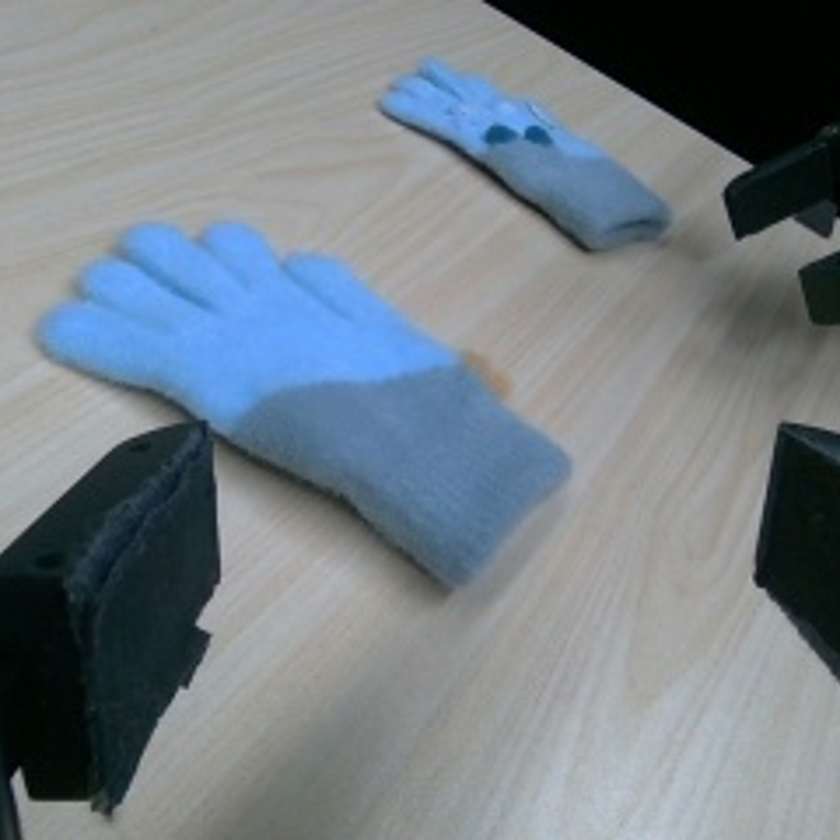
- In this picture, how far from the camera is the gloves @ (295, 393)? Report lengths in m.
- Maybe 0.184 m.
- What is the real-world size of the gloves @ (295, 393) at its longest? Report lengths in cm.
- Around 13.0 cm, longest side.
